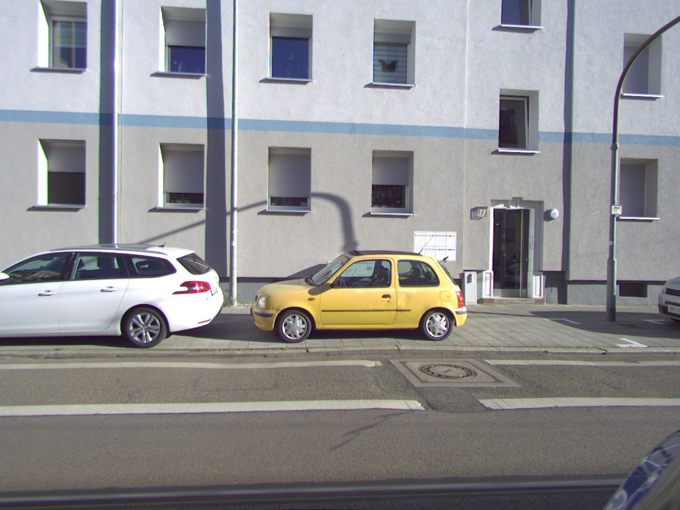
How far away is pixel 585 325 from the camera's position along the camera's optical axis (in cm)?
839

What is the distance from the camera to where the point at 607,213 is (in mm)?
11054

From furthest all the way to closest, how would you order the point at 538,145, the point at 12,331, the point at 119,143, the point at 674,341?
the point at 538,145 > the point at 119,143 > the point at 674,341 > the point at 12,331

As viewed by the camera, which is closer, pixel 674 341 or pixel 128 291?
pixel 128 291

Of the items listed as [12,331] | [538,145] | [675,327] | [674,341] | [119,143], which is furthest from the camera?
[538,145]

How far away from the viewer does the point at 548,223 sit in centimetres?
1095

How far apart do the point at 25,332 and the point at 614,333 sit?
965cm

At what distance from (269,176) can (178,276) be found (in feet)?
14.9

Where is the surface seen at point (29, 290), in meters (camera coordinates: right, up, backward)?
(-4.56, -0.50, -5.96)

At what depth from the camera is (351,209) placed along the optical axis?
402 inches

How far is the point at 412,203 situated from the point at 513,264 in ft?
15.7

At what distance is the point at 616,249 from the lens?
1115cm

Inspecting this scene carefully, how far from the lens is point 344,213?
33.4ft

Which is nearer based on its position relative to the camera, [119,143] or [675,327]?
[675,327]

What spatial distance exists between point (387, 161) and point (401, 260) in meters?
4.31

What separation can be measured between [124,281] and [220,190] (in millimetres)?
4098

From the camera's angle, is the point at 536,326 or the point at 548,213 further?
the point at 548,213

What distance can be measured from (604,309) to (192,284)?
30.1 ft

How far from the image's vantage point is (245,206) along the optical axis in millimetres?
9858

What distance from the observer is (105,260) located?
669 cm

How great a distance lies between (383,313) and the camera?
6.84m

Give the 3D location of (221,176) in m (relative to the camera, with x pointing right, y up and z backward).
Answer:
(-2.81, 1.79, -9.78)

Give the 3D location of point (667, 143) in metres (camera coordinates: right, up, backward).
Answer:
(8.34, 2.73, -11.24)
